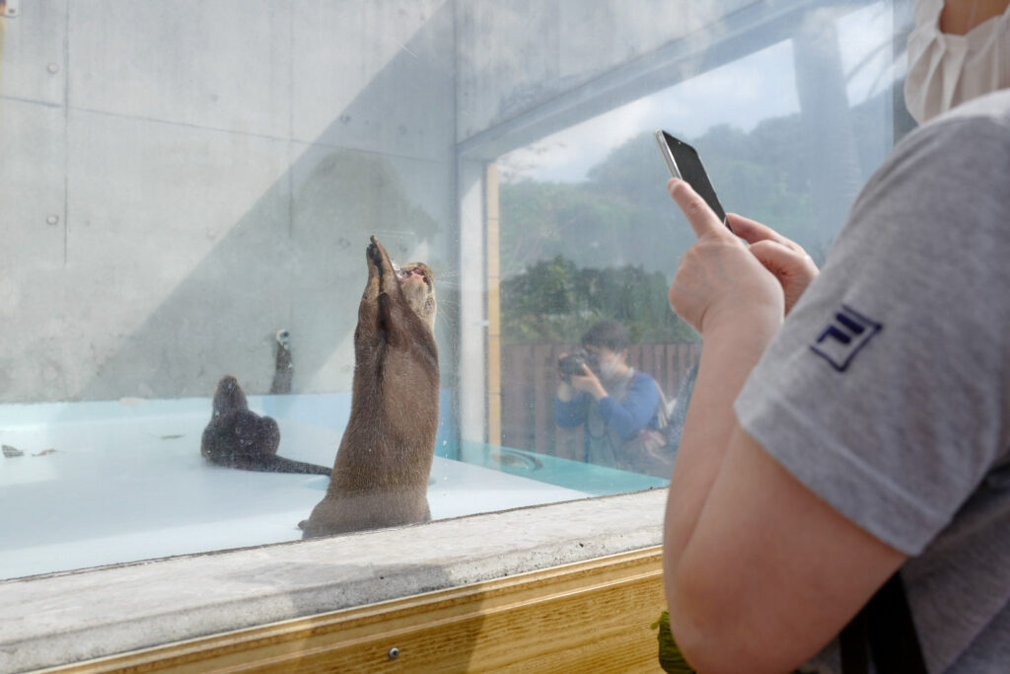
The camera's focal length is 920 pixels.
<question>How wide must the gripper open to fit around the otter standing upright?</question>
<answer>~0.14 meters.</answer>
<question>How far off is the smartphone located at (x=688, y=169) from the otter standing upright located at (x=386, y=407)?</question>
<answer>~0.75 meters.</answer>
<question>Work out whether the smartphone or the otter standing upright is the more distant one.</question>
<answer>The otter standing upright.</answer>
